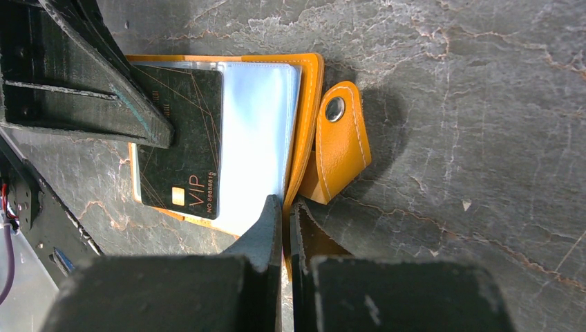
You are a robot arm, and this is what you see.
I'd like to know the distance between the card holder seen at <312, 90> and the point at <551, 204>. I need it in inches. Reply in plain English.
They're about 3.6 inches apart.
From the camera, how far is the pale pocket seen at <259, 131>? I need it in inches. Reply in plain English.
5.6 inches or so.
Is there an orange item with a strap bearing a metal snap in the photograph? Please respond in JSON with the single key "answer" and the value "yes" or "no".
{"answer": "yes"}
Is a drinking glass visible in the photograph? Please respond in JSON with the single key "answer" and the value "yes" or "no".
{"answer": "no"}
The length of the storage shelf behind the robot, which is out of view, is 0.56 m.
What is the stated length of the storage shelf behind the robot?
0.56 m
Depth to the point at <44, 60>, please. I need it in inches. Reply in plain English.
Maybe 6.1 inches.
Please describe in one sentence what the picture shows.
The picture shows an open orange card holder with pale sleeves and a dark card marked "VIP" lying on a grey, cracked-looking surface, with dark gripper fingers at the bottom edge and a black mechanical part at the upper left.
